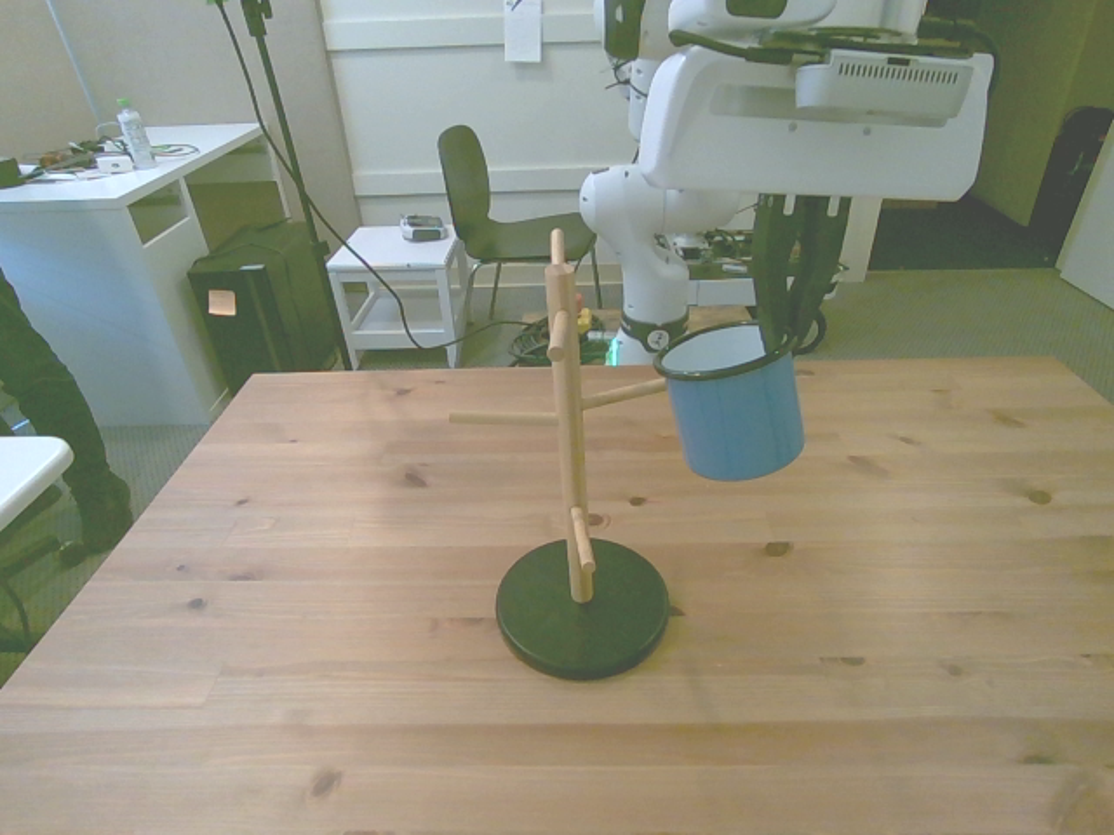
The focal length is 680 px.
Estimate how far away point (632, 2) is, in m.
0.736
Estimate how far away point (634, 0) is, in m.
0.735
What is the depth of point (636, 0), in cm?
73.4
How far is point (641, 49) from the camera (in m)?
0.783
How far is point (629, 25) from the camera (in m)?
0.754
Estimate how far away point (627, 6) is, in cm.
74.0
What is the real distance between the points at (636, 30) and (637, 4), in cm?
2.7
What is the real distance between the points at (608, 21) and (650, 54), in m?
0.066
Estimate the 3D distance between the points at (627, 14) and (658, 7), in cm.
3.5
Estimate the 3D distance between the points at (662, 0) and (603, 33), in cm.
7.7
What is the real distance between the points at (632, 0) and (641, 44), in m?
0.049
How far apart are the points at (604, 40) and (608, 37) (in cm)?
1.2
